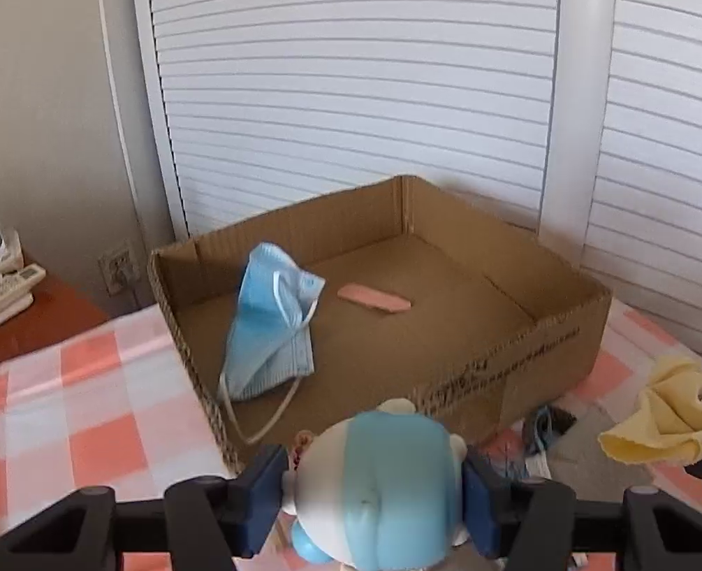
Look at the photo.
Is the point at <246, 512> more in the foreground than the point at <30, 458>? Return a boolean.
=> true
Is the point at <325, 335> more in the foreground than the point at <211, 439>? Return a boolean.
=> false
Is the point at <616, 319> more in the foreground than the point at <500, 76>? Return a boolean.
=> true
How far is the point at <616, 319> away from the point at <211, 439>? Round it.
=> approximately 0.34 m
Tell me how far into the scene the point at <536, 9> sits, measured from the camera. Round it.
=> approximately 0.44 m
